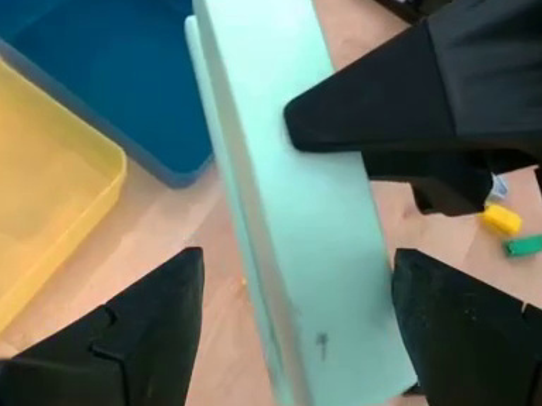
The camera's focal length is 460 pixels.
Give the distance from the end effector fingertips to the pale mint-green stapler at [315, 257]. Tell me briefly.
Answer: The distance from the fingertips to the pale mint-green stapler at [315, 257] is 0.2 in.
